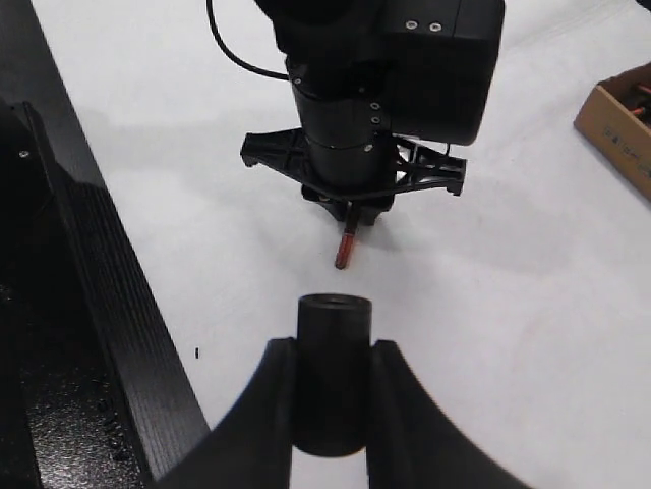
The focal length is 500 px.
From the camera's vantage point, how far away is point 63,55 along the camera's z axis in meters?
0.562

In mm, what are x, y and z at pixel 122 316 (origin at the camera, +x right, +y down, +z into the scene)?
(-166, 74, 403)

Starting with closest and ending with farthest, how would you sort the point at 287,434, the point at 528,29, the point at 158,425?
1. the point at 287,434
2. the point at 158,425
3. the point at 528,29

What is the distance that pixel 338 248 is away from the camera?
429 millimetres

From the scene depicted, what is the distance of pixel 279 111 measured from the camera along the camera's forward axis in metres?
0.508

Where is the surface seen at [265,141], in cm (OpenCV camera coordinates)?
(-4.7, -6.1, 36.9)

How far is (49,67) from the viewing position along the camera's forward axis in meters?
0.547

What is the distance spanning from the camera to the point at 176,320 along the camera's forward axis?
0.402 m

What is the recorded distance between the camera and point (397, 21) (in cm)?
23.1

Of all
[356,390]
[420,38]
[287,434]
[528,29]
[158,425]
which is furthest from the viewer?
[528,29]

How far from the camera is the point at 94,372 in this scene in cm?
38.0

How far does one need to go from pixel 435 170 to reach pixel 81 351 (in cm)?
29.9

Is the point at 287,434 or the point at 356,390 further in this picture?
the point at 356,390

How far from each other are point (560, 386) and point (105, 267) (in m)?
0.372

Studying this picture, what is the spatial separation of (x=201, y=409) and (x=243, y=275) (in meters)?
0.108

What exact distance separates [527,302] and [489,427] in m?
0.102

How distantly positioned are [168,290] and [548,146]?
36.8cm

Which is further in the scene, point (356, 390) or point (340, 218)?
point (340, 218)

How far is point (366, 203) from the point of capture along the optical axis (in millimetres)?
386

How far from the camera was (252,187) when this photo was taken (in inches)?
18.25

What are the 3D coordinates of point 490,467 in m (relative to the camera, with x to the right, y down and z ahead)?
(0.022, 0.033, 0.069)

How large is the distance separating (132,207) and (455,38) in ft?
1.108

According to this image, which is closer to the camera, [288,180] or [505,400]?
[505,400]
